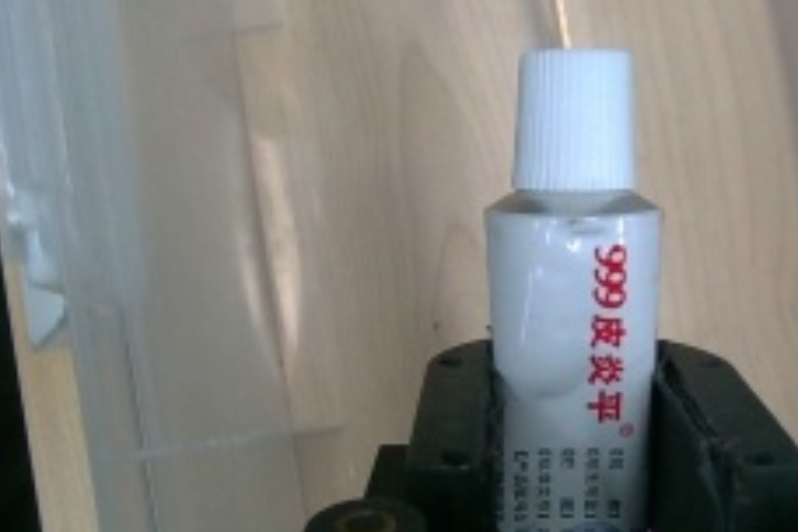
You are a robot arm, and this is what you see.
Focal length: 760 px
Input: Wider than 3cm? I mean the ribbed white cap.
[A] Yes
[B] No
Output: B
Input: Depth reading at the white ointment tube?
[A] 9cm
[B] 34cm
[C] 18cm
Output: A
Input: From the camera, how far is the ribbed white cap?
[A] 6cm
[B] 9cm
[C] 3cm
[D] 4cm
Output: B
